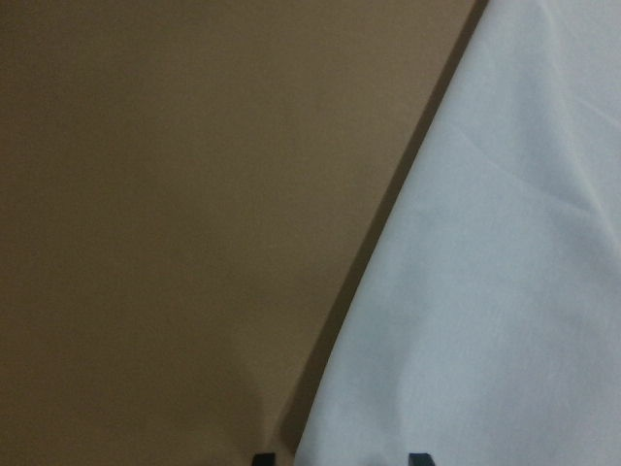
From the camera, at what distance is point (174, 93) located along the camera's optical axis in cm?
16.2

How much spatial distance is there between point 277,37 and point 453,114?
78 millimetres

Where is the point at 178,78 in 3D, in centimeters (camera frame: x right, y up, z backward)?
(-4.8, 5.7, -16.3)

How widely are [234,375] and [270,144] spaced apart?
0.084 m

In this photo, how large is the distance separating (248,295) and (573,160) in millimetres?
151

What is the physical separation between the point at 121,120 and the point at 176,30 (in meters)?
0.039

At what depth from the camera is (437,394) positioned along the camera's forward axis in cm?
17.5

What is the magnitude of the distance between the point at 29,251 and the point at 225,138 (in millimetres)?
75

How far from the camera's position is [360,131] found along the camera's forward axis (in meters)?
0.176

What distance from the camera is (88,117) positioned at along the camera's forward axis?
15.5cm

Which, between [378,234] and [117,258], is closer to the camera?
[117,258]

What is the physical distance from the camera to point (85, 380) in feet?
0.487

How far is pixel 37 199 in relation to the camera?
149 millimetres

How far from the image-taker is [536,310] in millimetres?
187

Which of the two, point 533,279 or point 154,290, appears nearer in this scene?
point 154,290

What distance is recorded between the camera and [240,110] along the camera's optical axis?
0.546ft

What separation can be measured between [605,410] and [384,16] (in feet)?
0.619

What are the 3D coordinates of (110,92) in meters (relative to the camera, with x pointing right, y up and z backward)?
(-0.070, 0.050, -0.157)

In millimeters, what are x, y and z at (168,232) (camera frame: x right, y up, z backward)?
(-50, 1, -157)

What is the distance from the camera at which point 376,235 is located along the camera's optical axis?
0.575 feet

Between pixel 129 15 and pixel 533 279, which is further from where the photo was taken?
pixel 533 279
